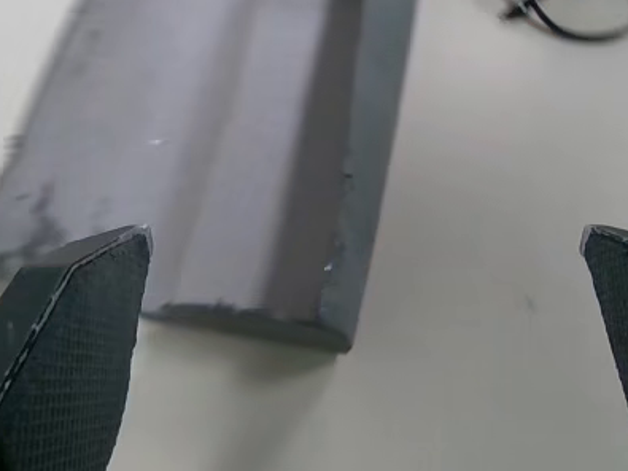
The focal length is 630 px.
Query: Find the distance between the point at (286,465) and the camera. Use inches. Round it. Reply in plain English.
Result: The camera is separated from the point at (286,465) by 7 inches.
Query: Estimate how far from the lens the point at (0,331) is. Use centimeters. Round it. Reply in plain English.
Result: The point at (0,331) appears at a camera distance of 7 centimeters.
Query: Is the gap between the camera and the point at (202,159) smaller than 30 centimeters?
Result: Yes.
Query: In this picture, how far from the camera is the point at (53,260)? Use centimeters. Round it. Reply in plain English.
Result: Relative to the camera, the point at (53,260) sits at a depth of 8 centimeters.
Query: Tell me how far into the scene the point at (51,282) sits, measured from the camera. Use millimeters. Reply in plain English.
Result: The range from the camera to the point at (51,282) is 71 millimeters.
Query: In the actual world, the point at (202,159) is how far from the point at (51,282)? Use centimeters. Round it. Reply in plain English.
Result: The 3D distance between the point at (202,159) and the point at (51,282) comes to 16 centimeters.
